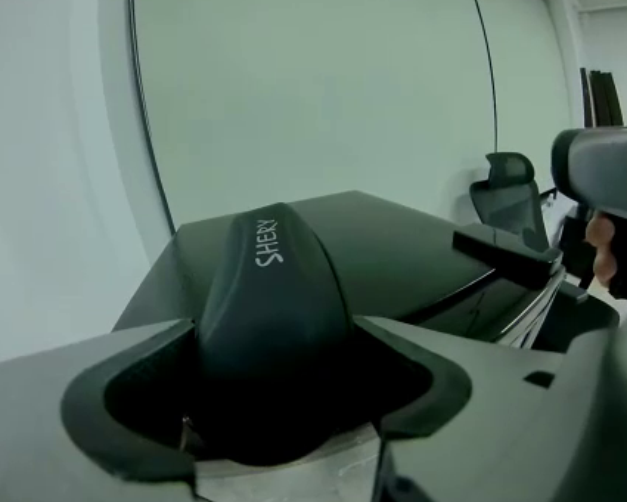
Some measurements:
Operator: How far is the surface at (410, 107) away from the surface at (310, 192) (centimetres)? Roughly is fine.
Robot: 58cm.
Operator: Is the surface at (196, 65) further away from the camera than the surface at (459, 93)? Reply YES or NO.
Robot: NO.
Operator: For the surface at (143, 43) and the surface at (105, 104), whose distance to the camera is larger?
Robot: The surface at (143, 43).
